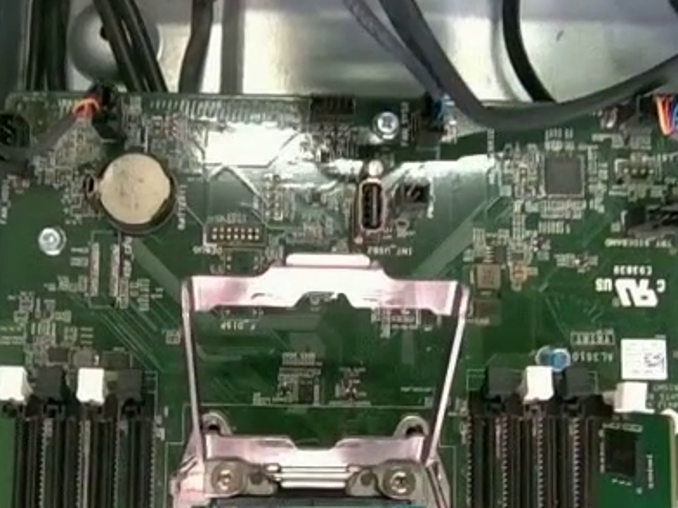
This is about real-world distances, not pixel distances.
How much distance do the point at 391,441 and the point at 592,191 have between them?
9.3 cm

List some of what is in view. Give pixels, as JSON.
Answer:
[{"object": "cpu cover", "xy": [323, 293]}]

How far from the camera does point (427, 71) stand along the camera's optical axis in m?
0.171

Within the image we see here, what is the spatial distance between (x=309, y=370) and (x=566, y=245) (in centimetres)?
8.2

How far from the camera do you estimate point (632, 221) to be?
207mm

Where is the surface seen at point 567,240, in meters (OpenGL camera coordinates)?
(0.066, 0.004, -0.204)

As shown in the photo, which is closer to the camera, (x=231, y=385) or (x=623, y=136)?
(x=231, y=385)

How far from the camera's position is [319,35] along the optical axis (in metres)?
0.222

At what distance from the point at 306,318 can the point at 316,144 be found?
0.165ft

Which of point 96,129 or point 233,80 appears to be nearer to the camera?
point 96,129

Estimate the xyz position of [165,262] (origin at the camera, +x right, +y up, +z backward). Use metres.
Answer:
(-0.049, -0.003, -0.192)

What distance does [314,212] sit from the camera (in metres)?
0.198

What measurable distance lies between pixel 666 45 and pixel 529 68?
0.052m

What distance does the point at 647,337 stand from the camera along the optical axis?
0.201 metres

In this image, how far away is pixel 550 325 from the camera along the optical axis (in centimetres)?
19.9

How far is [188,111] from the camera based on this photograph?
0.657ft

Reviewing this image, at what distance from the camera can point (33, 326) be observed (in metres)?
0.185

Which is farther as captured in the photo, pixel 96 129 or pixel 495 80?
pixel 495 80
